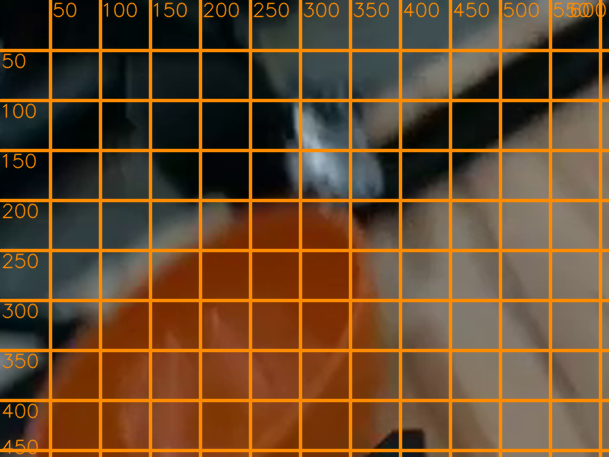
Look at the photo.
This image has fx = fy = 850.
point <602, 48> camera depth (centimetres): 64.5
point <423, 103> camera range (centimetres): 75.8
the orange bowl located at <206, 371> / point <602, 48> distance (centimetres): 38.5
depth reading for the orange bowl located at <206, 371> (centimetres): 54.2
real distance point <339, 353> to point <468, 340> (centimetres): 13.7
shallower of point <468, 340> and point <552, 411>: point <552, 411>
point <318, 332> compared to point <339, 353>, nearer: point <339, 353>
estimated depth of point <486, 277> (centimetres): 54.3
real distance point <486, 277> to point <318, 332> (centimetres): 11.7
